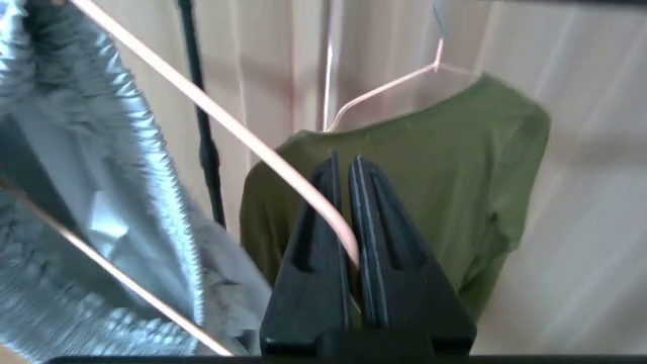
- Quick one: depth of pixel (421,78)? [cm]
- It's 55.7 cm away.
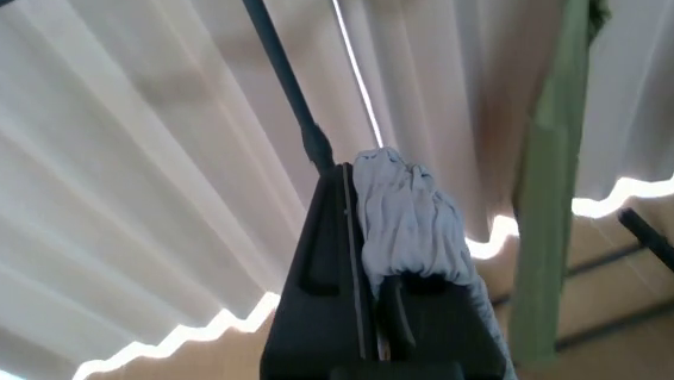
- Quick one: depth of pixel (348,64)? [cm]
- It's 70.3 cm away.
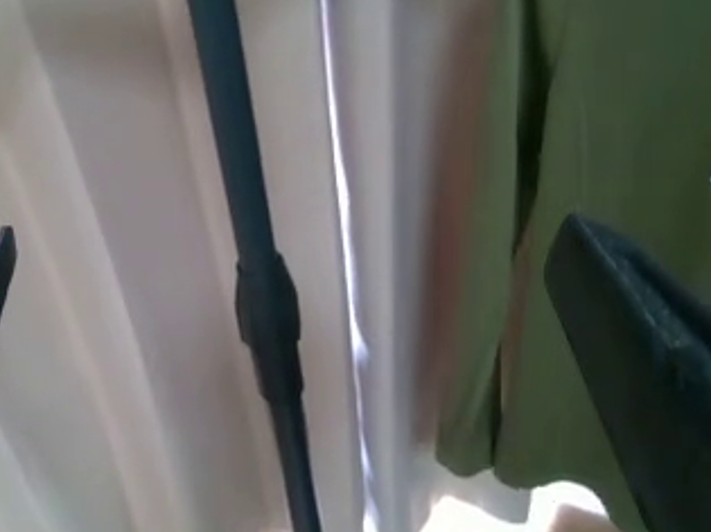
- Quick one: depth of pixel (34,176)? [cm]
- It's 53.4 cm away.
